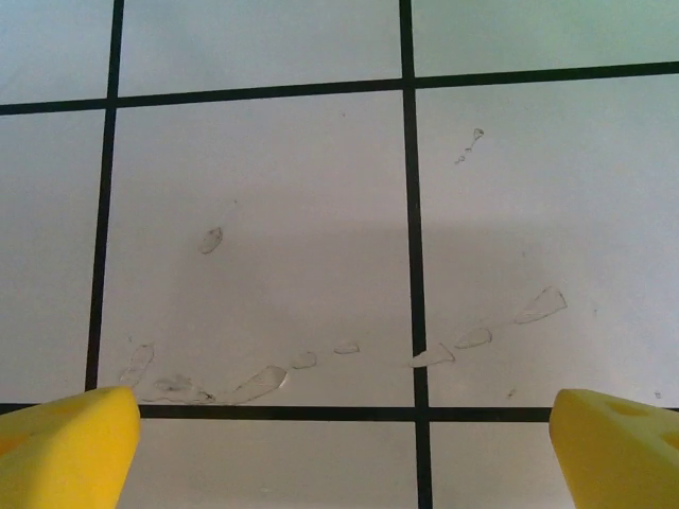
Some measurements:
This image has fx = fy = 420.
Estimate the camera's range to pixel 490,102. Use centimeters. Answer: 12.9 cm
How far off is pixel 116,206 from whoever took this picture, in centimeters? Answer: 13.6 cm
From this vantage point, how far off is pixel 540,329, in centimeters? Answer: 11.8 cm
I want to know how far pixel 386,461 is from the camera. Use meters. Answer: 0.117 m
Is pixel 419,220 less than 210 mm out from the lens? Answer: yep
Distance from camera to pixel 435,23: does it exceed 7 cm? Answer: yep
